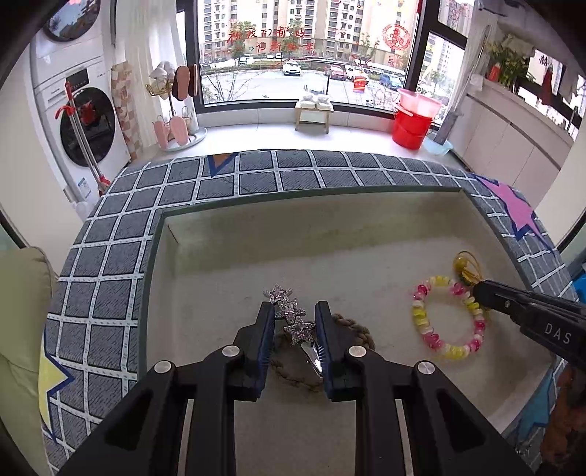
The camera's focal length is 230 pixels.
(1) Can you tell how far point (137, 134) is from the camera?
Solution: That's 118.8 centimetres.
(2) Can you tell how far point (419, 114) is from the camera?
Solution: That's 126.4 centimetres.
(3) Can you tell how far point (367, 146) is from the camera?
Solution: That's 144.8 centimetres.
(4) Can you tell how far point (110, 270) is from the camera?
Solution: That's 14.5 centimetres.
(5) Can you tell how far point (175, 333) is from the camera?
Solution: That's 12.2 centimetres.
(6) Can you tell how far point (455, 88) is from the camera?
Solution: That's 118.7 centimetres.
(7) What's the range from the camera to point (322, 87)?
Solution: It's roughly 144.4 centimetres from the lens.
